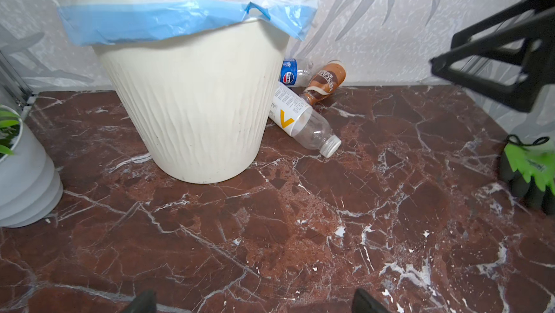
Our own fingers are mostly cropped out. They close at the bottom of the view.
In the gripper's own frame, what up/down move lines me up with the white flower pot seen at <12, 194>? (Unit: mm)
down by 40 millimeters
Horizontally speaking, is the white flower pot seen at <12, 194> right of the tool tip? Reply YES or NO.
NO
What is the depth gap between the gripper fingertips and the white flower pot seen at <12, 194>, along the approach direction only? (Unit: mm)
163 millimeters
